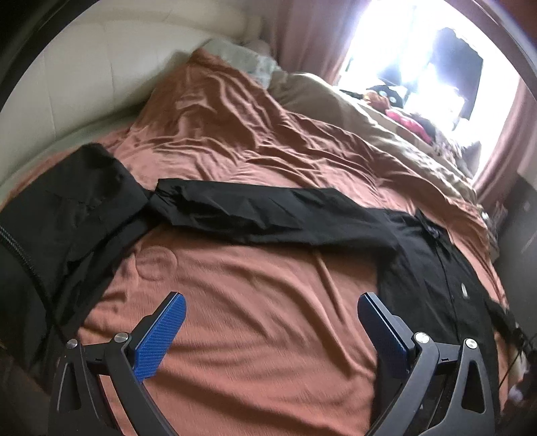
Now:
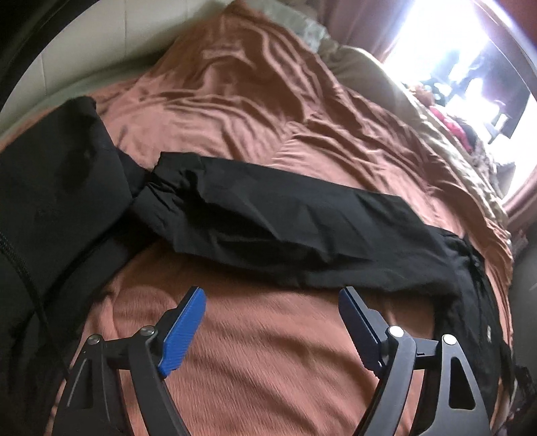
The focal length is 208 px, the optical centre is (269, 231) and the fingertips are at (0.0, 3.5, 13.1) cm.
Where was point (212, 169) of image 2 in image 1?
[189, 185]
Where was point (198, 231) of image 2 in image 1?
[184, 214]
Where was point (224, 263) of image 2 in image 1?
[199, 228]
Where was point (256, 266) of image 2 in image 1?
[217, 229]
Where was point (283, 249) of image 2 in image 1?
[231, 219]
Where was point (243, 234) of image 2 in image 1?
[209, 213]
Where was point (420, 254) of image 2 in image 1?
[350, 222]
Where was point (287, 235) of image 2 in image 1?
[234, 213]
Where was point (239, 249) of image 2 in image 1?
[207, 221]
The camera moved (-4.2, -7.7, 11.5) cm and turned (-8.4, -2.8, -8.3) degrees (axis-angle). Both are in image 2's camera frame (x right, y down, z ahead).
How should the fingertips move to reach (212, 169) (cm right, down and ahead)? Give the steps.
Same point in image 1: (189, 185)
Lens distortion: too large to triangulate
Estimated depth: about 19.2 cm
Right of the camera: about -5.6 cm
Down from the camera: about -6.0 cm
From the fingertips = (right, down, depth) - fingertips = (-5.6, -6.0, 19.2) - (0.0, 3.5, 13.1) = (-5.6, -9.5, 6.1) cm
Between the fingers? no
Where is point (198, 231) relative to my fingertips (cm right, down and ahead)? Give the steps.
Same point in image 1: (184, 214)
Lens distortion: small
Without the rotation = (184, 214) rotated by (8.4, 2.8, 8.3) degrees = (199, 172)
Disparity in y = 172 - 231 = -59 px
Pixels from centre = 172 - 231 = -59 px
Depth = (focal length * move down - pixels from centre * move ahead) / disparity = (208 * (-7.7) - (-59) * 11.5) / (-59) = (-1601.6 - (-678.5)) / (-59) = -923.1 / (-59) = 15.6 cm
Right of the camera: about -5.5 cm
Down from the camera: about 0.0 cm
From the fingertips = (right, down, depth) - fingertips = (-5.5, 0.0, 15.6) - (0.0, 3.5, 13.1) = (-5.5, -3.5, 2.5) cm
Between the fingers? no
